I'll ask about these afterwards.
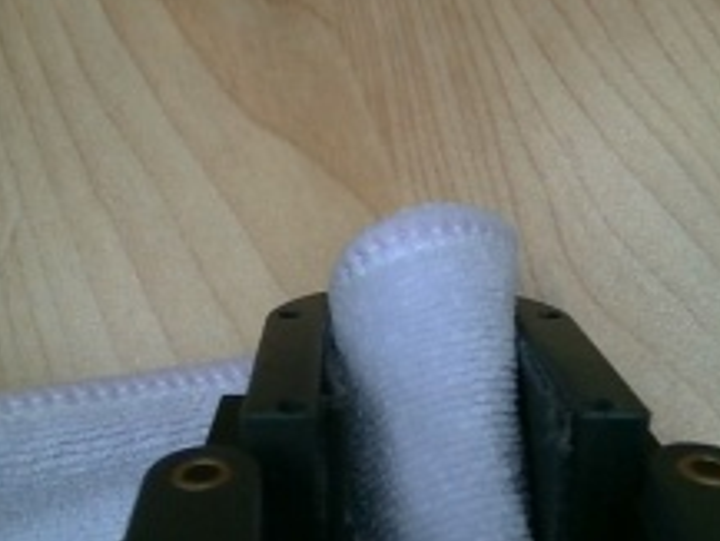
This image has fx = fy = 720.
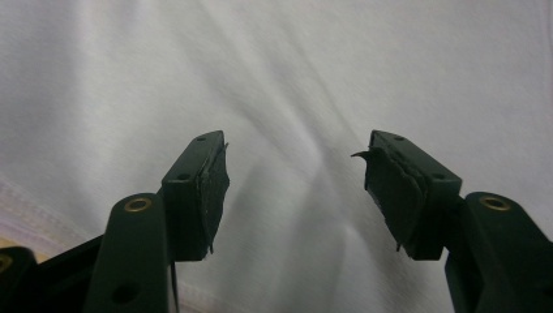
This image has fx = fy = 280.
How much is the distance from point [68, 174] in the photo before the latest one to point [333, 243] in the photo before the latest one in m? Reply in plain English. My estimate is 0.055 m.
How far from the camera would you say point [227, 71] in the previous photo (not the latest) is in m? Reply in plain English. I'd estimate 0.142 m.
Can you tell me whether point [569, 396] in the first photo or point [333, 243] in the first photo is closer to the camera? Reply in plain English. Should be point [569, 396] in the first photo.
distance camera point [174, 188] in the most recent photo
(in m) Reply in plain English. I'd estimate 0.076 m.
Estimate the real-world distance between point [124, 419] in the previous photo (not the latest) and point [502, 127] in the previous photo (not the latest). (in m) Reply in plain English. Looks like 0.080 m.
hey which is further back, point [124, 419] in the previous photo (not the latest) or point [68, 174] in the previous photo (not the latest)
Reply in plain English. Point [68, 174] in the previous photo (not the latest), by depth.
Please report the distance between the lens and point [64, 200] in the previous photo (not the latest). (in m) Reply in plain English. 0.136 m, roughly.
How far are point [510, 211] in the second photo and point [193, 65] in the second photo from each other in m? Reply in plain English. It comes to 0.169 m.
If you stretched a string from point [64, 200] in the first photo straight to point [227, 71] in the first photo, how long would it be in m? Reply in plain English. It comes to 0.040 m.
